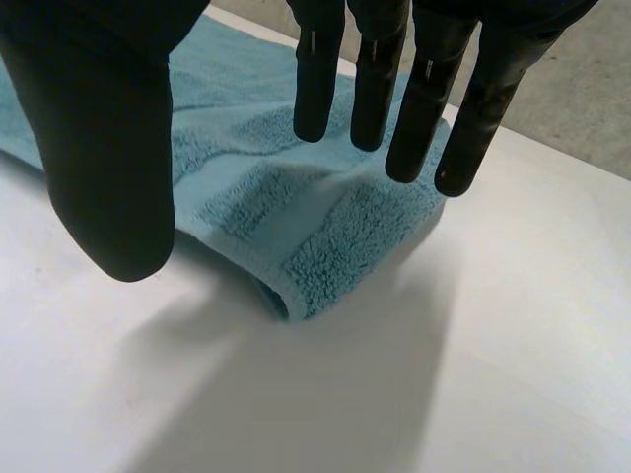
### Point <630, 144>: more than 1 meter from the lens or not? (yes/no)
no

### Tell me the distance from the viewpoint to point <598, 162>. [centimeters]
57.3 centimeters

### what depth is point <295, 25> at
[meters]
0.685 meters

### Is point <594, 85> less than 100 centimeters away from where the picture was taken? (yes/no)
yes

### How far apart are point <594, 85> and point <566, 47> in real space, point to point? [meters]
0.066 meters

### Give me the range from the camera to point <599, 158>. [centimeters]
57.1 centimeters

